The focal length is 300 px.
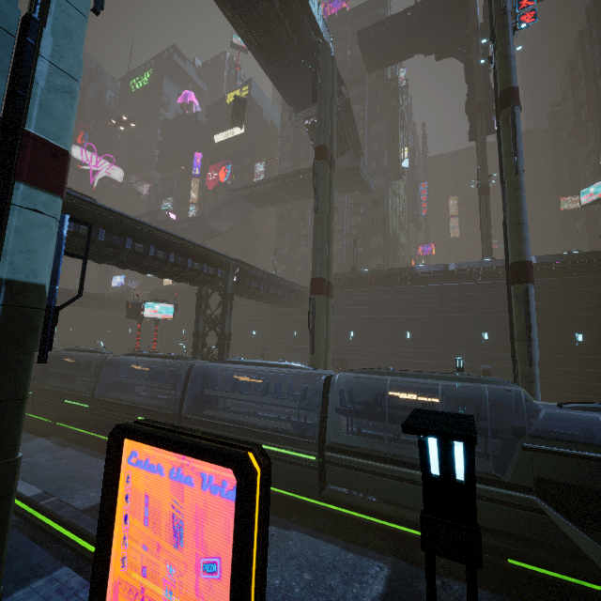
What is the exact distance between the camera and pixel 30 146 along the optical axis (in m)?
6.22

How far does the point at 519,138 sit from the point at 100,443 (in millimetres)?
30594

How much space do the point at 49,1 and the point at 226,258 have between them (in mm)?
15852

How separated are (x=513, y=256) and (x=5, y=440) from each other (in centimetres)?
1838

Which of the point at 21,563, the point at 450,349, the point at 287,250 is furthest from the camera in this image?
the point at 287,250

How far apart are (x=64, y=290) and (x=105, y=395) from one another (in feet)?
93.7

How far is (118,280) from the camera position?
76812 mm

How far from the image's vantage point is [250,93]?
5806cm

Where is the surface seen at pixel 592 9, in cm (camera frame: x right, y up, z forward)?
(4551, 4537, 4691)

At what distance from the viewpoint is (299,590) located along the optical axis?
29.0 ft

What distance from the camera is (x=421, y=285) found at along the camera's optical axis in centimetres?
2819

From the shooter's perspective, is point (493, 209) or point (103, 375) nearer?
point (103, 375)

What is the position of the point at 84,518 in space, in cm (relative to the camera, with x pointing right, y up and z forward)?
(-768, -778, 1070)

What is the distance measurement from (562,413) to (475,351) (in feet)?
22.7

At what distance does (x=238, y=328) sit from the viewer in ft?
124

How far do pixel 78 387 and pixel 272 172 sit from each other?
2165 inches

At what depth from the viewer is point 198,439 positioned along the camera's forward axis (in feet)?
12.2

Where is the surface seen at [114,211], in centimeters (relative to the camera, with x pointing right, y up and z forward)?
(-905, 431, 1459)

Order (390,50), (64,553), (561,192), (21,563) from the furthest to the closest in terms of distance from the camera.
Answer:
(561,192) → (390,50) → (64,553) → (21,563)

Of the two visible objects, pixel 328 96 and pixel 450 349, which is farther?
pixel 450 349

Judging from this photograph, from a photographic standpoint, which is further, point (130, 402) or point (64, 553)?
point (130, 402)

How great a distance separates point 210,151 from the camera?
64.4 metres

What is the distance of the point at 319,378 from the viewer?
17953mm
